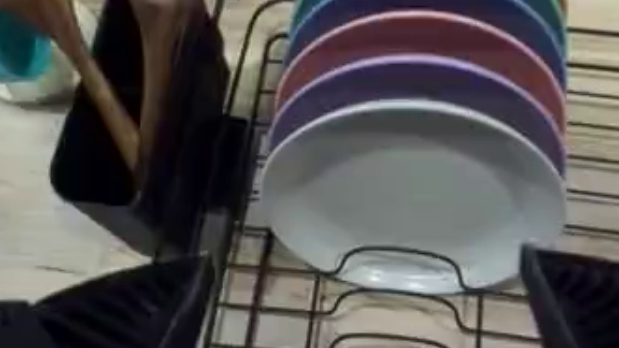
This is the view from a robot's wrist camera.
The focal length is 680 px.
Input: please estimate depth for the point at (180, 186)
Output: I'd estimate 0.42m.
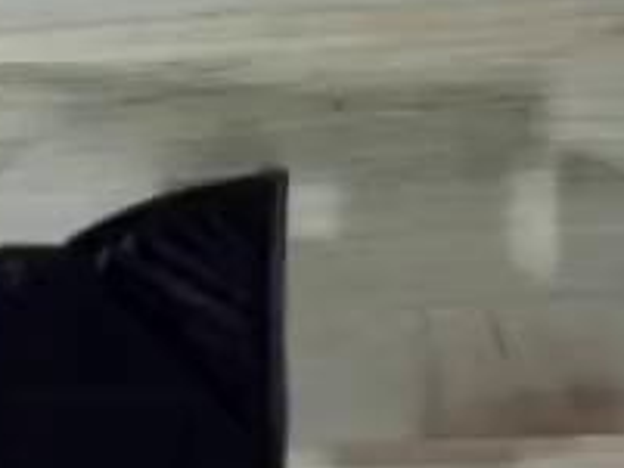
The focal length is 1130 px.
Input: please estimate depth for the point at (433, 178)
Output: I'd estimate 0.41m.
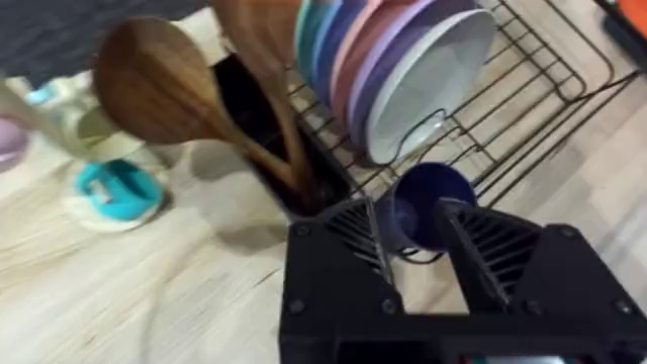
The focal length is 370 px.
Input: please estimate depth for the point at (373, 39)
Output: I'd estimate 0.31m.
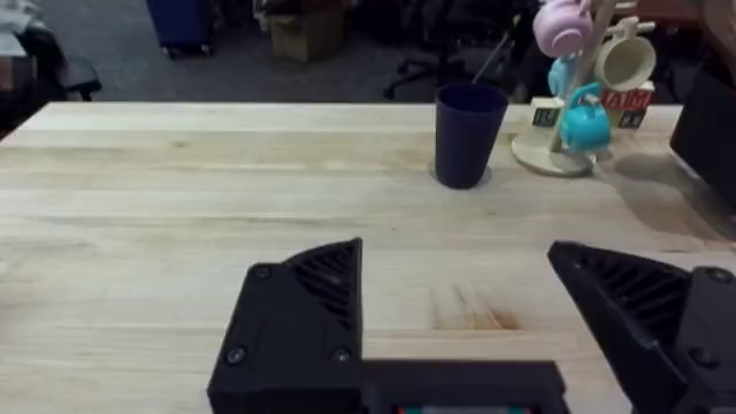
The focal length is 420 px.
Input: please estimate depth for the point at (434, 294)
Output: I'd estimate 0.38m.
